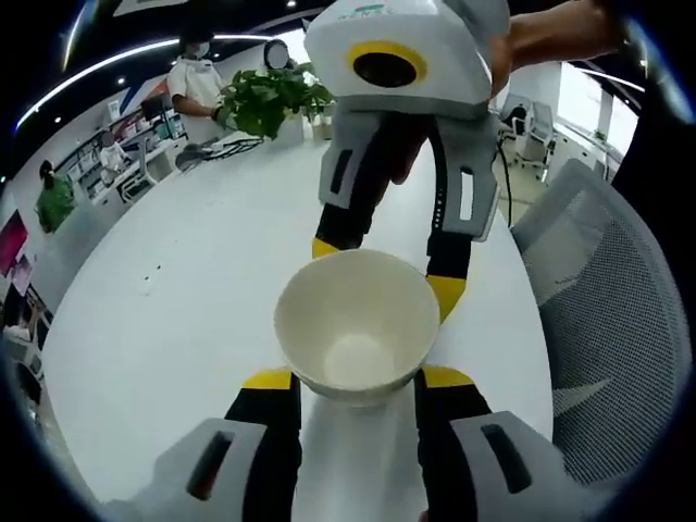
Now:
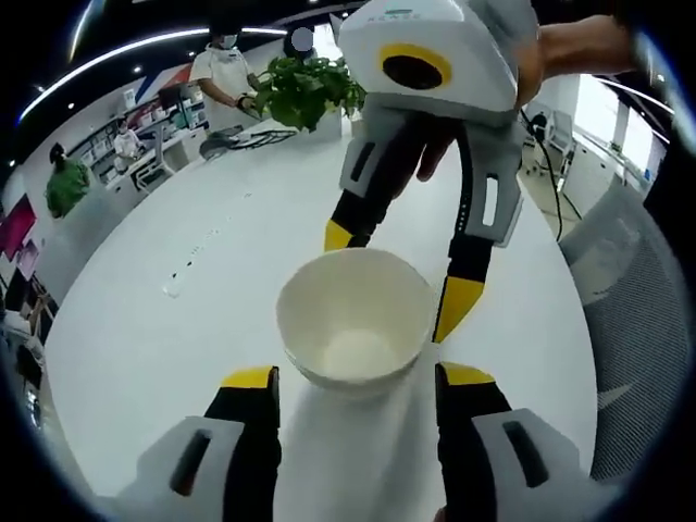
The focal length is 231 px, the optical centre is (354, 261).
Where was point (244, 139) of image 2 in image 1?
[217, 150]
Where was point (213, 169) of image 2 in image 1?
[190, 179]
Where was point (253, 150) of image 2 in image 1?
[224, 160]
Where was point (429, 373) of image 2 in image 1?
hidden
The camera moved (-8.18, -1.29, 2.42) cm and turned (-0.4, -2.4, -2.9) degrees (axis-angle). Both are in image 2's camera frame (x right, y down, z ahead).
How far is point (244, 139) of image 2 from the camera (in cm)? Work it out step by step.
In image 1: (217, 150)
Lens distortion: too large to triangulate
Depth: about 80.1 cm
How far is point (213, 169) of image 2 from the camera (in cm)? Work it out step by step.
In image 1: (190, 179)
Lens distortion: too large to triangulate
Depth: about 60.4 cm
